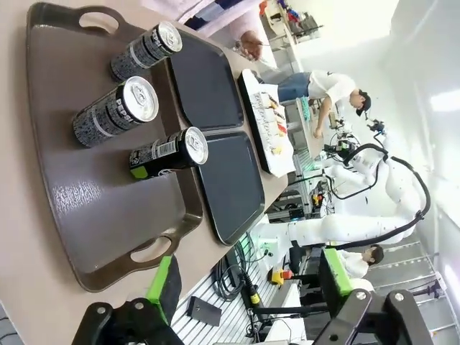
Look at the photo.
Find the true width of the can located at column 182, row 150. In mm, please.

45 mm

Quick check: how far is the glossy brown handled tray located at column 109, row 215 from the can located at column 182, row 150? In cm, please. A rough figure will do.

14 cm

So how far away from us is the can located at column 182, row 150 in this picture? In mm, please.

318 mm

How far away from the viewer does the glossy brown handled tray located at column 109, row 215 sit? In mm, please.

326 mm

